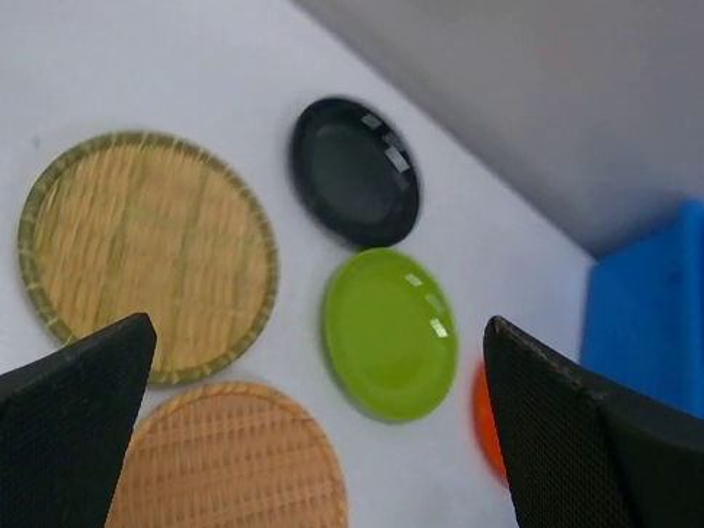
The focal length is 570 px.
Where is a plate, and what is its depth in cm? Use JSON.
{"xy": [390, 332], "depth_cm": 50.6}
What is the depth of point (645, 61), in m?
0.54
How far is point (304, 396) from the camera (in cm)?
44.2
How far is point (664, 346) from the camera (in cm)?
57.5
